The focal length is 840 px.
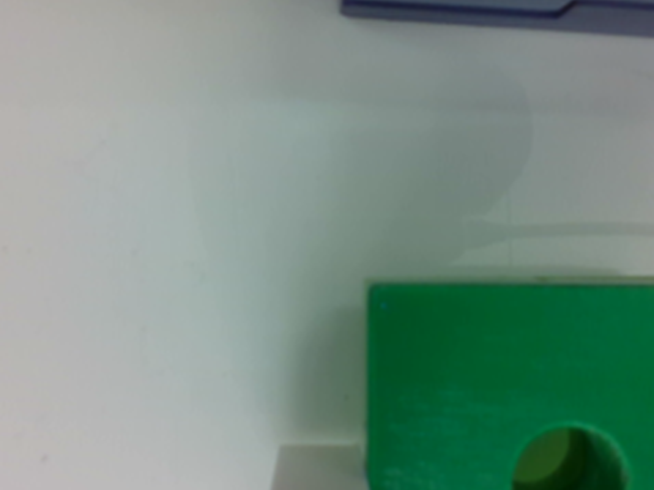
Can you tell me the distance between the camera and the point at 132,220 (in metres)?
0.15

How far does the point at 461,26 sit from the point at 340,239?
1.80 inches

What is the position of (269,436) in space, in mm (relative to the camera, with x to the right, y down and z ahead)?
(-11, 36, 157)

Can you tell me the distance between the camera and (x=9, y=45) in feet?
0.50

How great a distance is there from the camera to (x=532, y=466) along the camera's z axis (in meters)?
0.13

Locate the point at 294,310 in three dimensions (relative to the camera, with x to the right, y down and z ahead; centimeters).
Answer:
(-0.6, 1.2, 15.7)

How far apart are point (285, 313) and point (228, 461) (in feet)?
0.10

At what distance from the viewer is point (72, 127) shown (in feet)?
0.50

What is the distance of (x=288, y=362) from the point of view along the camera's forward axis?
0.16 m

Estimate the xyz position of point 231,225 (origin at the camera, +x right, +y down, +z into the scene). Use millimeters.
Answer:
(-18, -4, 156)

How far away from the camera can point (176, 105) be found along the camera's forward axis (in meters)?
0.15

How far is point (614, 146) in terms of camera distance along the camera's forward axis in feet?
0.52

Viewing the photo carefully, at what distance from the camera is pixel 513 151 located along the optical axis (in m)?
0.16

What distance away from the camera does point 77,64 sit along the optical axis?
153mm

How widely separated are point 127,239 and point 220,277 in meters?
0.02

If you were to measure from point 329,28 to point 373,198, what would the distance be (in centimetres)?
3.2

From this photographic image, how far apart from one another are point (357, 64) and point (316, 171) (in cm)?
2.1

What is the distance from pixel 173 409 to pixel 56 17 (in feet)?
0.24
